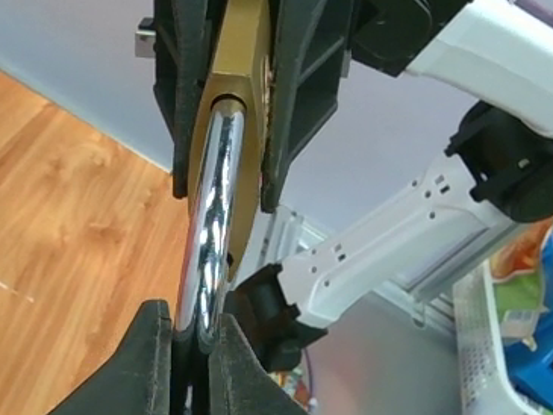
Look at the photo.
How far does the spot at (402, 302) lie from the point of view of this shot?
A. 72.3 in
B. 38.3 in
B.
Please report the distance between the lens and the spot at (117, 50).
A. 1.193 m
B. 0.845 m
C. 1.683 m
B.
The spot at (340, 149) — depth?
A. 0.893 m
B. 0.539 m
A.
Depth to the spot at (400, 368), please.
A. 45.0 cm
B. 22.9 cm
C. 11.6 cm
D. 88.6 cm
D.
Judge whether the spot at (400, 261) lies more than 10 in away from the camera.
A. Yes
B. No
A.
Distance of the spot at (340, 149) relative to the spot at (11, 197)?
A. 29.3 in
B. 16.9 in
B.
